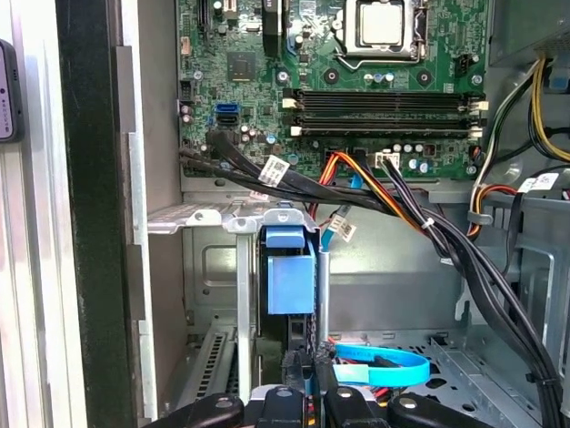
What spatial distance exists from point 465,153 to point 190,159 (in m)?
0.221

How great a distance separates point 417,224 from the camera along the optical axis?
9.69 inches

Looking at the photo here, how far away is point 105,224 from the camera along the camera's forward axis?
136 millimetres

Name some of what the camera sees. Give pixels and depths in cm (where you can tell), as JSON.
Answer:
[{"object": "metal drive cage", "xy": [207, 219], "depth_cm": 15.3}, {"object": "blue flat cable", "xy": [401, 374]}, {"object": "disk", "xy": [290, 269], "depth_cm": 15.9}]

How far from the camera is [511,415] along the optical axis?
21.6 centimetres

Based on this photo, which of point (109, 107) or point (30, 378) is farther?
point (30, 378)

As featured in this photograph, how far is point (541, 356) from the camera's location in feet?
0.649

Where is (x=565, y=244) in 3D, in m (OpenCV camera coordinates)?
(0.165, 0.018, 0.209)

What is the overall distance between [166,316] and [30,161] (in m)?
0.183

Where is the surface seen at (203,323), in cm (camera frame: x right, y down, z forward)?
(-7.2, 9.6, 31.4)

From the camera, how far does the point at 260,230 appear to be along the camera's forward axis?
0.159m

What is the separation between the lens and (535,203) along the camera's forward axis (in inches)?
8.89

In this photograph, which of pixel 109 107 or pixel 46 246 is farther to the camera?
pixel 46 246

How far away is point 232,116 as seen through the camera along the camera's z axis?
0.279 m

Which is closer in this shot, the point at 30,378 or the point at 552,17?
the point at 552,17

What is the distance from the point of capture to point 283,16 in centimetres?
22.0

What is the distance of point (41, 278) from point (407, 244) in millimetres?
326

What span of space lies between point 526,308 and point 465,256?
0.414 feet
